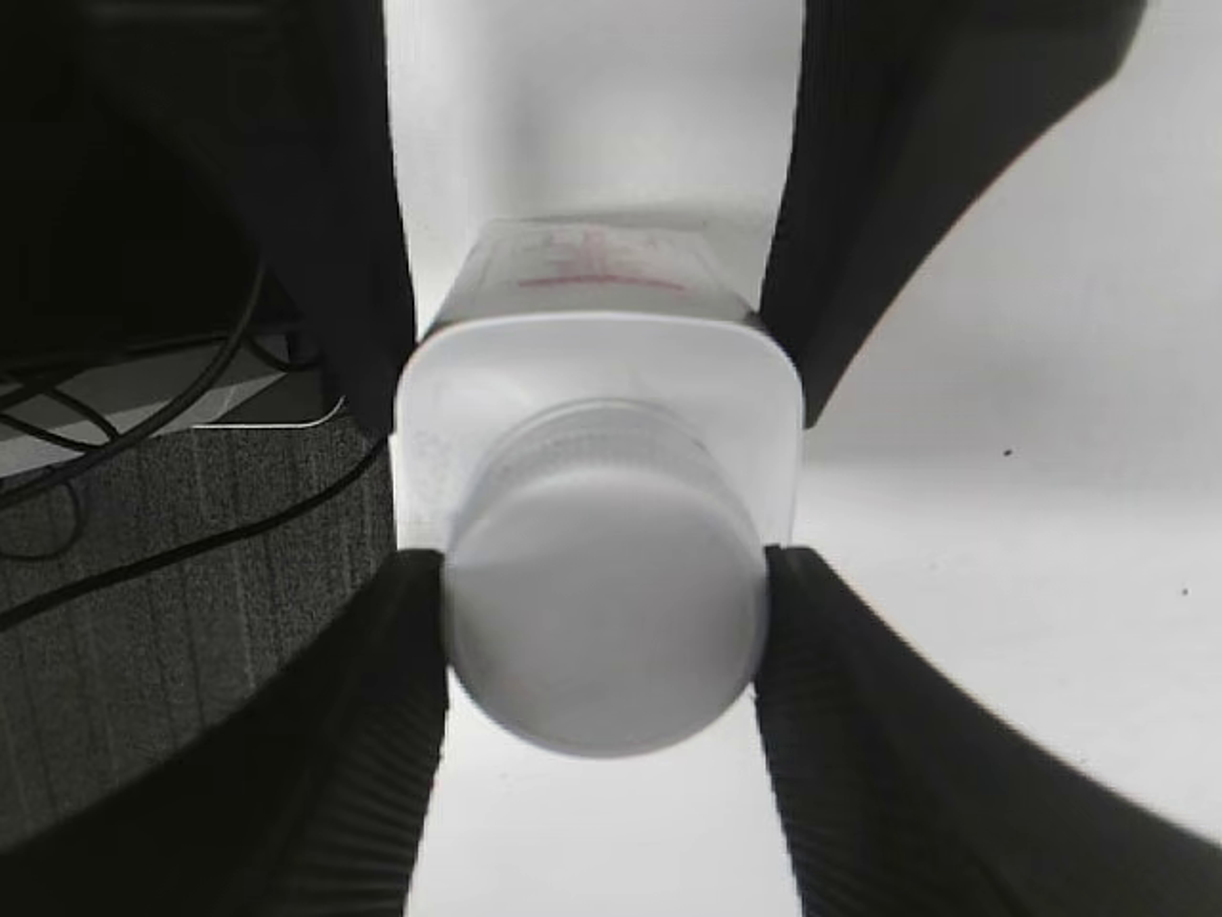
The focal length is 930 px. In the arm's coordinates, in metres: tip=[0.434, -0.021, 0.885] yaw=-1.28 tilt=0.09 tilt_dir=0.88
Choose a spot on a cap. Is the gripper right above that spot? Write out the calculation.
Cap: pixel (606, 623)
Where the gripper would land: (606, 620)
Gap right in the image ≈ 0.000 m
Gap up in the image ≈ 0.005 m
Image right, in the arm's axes = (cos(yaw), sin(yaw)) = (cos(-1.28), sin(-1.28)) = (0.287, -0.958)
Image up, in the arm's axes = (-sin(yaw), cos(yaw)) = (0.958, 0.287)
Move = gap right × image right + gap up × image up = 0.000 × (0.287, -0.958) + 0.005 × (0.958, 0.287) = (0.005, 0.001) m
New position = tip + move = (0.434, -0.021) + (0.005, 0.001) = (0.439, -0.020) m
Distance to move = √(0.005² + 0.001²) = 0.005 m
Lined up (within 0.02 m)? 0.005 < 0.02, so yes
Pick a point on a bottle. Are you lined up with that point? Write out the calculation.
Bottle: pixel (602, 363)
Where the gripper would land: (606, 620)
Gap right in the image ≈ -0.001 m
Gap up in the image ≈ 0.029 m
Image right, in the arm's axes = (cos(yaw), sin(yaw)) = (cos(-1.28), sin(-1.28)) = (0.287, -0.958)
Image up, in the arm's axes = (-sin(yaw), cos(yaw)) = (0.958, 0.287)
Move = gap right × image right + gap up × image up = -0.001 × (0.287, -0.958) + 0.029 × (0.958, 0.287) = (0.027, 0.009) m
New position = tip + move = (0.434, -0.021) + (0.027, 0.009) = (0.461, -0.012) m
Distance to move = √(0.027² + 0.009²) = 0.028 m
Lined up (within 0.02 m)? 0.028 ≥ 0.02, so no
